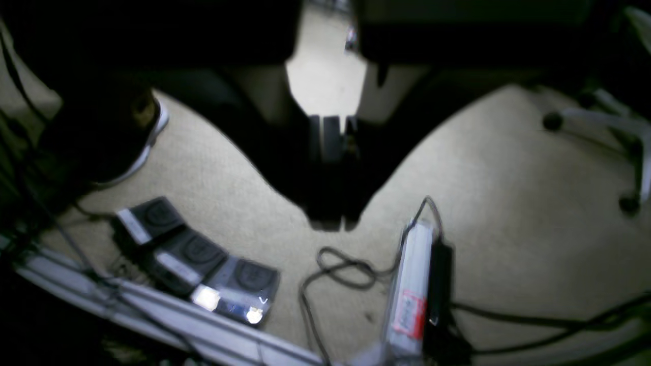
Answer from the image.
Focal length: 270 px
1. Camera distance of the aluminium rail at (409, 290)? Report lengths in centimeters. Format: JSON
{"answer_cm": 57.8}
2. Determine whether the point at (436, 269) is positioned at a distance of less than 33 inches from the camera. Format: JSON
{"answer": true}
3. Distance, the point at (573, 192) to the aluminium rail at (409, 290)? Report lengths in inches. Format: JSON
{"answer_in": 29.4}
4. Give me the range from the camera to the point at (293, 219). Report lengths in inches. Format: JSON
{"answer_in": 26.6}
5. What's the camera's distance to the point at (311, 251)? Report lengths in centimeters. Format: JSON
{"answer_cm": 63.6}
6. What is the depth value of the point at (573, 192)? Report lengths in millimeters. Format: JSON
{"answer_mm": 907}
